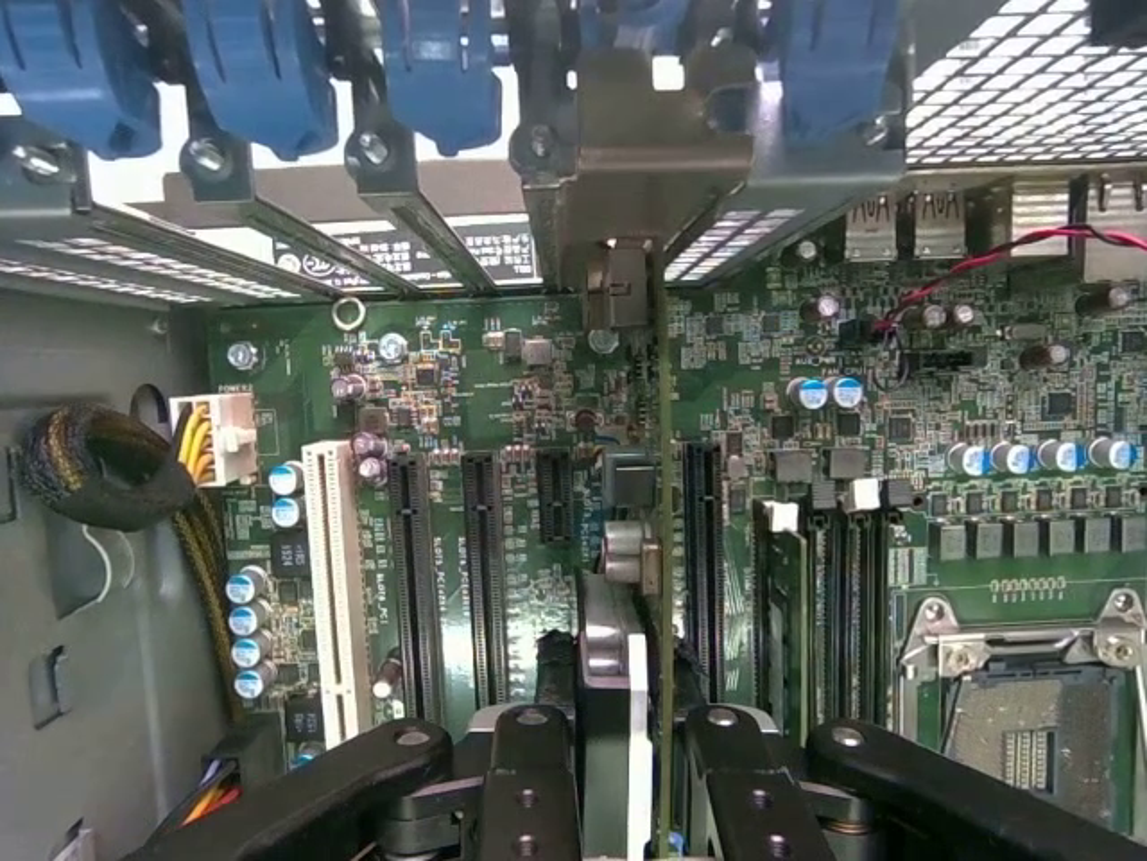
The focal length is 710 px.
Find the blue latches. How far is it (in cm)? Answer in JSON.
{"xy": [439, 74], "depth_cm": 7.3}
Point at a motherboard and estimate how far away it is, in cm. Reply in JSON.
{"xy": [447, 413], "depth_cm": 19.6}
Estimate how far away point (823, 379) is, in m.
0.196
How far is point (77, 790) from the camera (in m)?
0.149
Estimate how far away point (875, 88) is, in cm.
7.5
